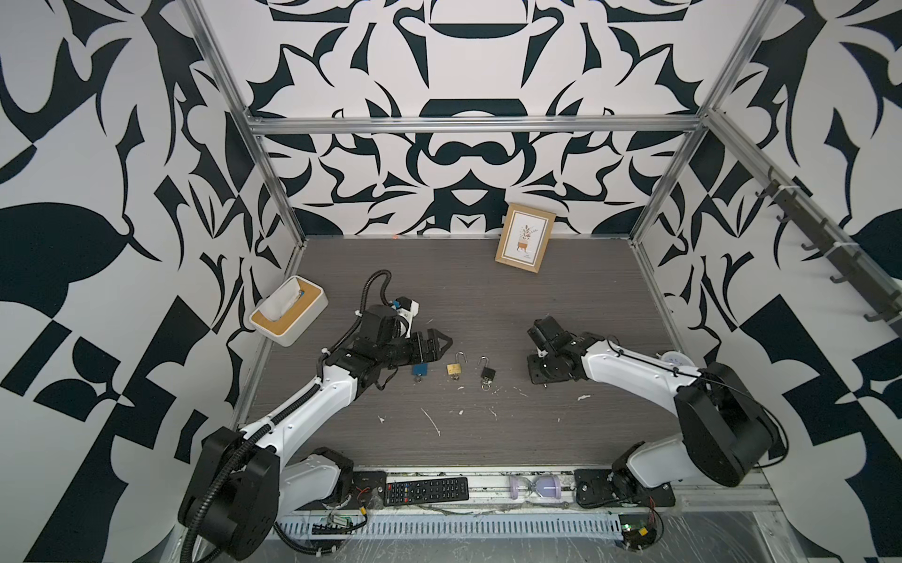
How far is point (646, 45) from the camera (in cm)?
83.0
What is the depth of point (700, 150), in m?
0.987
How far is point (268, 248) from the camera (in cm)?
109.8
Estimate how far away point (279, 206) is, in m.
1.141
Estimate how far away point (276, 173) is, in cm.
108.1
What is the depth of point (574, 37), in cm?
81.5
